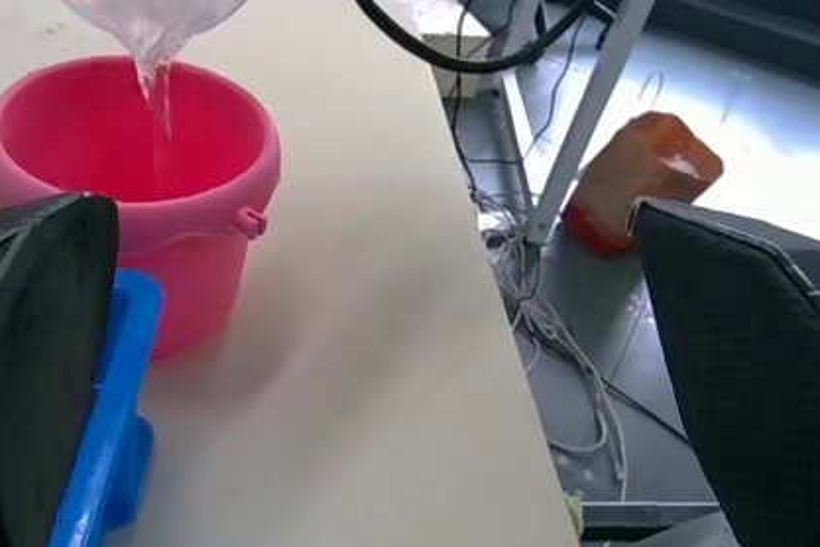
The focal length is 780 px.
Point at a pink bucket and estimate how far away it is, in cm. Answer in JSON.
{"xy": [73, 126], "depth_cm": 32.0}
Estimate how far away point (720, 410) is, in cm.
8.0
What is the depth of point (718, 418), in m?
0.081
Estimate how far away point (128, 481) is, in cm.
25.3
